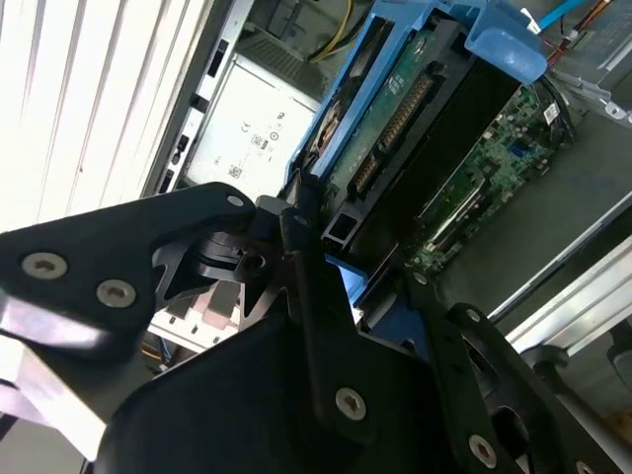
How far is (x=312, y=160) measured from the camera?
17.0cm

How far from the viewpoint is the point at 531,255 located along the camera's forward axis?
370 millimetres

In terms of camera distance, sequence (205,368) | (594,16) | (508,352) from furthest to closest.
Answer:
(594,16) → (508,352) → (205,368)

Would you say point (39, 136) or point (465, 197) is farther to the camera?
point (39, 136)

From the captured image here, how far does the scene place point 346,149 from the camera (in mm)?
138

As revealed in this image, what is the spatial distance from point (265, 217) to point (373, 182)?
0.112 feet

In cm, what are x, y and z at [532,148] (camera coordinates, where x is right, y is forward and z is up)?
(24.3, 43.3, 9.6)

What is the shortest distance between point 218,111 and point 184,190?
0.720 feet

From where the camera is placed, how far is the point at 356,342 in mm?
79

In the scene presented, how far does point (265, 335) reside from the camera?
3.06 inches

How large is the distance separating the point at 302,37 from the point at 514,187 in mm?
295

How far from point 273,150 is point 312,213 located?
200mm

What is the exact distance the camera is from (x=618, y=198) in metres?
0.31

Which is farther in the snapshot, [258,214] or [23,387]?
[258,214]

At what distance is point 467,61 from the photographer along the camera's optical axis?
0.10 metres

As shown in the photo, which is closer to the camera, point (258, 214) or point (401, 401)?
point (401, 401)

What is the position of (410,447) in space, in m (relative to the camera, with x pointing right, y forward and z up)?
(0.017, 0.068, -0.037)

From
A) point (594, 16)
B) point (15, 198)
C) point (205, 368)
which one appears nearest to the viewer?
point (205, 368)

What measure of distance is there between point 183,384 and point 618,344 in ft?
2.76

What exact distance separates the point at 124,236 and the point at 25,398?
34 millimetres

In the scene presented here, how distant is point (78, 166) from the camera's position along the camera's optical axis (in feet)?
1.70

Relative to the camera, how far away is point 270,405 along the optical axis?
0.07 meters

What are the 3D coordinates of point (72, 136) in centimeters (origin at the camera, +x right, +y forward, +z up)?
(-30.9, 49.6, 12.6)
